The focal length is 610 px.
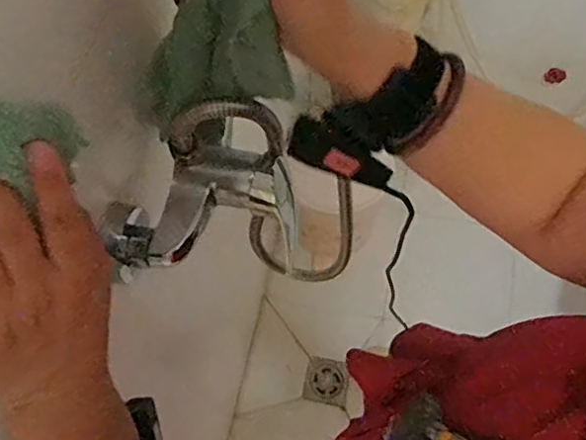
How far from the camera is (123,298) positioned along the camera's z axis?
1428mm

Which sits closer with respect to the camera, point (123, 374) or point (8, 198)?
point (8, 198)

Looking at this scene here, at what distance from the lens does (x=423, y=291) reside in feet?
4.267

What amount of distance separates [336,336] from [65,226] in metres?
1.330

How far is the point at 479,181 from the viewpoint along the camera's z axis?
1.373 ft

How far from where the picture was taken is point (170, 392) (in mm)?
1473

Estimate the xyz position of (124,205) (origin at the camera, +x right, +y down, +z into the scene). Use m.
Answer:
(-0.128, -0.011, 0.458)

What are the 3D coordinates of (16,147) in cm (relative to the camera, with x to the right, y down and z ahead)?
(-11.6, -3.0, 25.4)

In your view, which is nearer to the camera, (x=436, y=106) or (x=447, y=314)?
(x=436, y=106)

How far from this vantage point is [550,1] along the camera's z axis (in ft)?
4.689

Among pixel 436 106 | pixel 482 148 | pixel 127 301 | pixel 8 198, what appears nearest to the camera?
pixel 8 198

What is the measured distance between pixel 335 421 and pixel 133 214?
1130mm

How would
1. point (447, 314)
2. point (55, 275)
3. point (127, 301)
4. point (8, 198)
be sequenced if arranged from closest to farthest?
point (8, 198) < point (55, 275) < point (447, 314) < point (127, 301)

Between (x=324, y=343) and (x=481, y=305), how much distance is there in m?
0.455

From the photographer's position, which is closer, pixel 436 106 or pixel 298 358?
pixel 436 106

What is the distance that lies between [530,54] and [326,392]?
98.9 cm

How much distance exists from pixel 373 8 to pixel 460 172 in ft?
2.726

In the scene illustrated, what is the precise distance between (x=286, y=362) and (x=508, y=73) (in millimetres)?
930

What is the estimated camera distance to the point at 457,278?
128.6 cm

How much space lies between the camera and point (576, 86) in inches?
60.90

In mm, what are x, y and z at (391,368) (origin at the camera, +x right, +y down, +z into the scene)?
(136, 204, 833)

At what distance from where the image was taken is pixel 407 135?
0.391m

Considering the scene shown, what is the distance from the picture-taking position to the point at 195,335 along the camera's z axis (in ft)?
4.926
